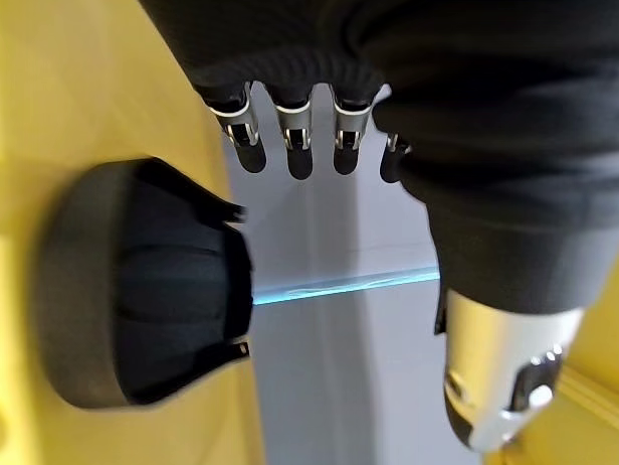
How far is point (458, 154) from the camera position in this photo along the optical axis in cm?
5.9

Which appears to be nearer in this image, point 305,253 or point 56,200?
point 56,200

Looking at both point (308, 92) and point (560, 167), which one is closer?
point (560, 167)

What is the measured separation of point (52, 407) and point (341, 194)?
1.930 ft

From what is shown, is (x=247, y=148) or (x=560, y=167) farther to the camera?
(x=247, y=148)

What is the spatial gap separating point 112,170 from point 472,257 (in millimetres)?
198

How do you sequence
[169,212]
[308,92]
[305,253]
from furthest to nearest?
[305,253] > [169,212] > [308,92]

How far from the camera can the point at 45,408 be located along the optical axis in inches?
6.01

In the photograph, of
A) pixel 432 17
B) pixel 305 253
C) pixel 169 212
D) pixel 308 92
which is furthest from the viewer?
pixel 305 253

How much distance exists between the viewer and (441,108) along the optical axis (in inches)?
2.22

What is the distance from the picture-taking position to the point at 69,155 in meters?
0.188

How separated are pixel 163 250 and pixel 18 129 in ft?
0.301

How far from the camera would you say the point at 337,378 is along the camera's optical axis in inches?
27.14

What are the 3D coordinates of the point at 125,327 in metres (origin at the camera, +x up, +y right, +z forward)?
(-0.051, -0.099, 0.167)

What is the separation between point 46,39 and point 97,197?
9.5 cm

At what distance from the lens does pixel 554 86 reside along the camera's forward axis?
4.6cm

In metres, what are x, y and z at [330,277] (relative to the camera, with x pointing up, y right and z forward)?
(-0.100, 0.046, 0.689)

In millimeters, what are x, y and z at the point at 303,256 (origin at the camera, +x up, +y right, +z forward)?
(-52, -12, 684)

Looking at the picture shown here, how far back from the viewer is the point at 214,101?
0.135 metres

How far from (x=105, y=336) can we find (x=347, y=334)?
0.598m

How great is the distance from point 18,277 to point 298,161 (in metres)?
0.154

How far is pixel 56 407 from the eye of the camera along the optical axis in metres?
0.158

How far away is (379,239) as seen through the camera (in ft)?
2.280
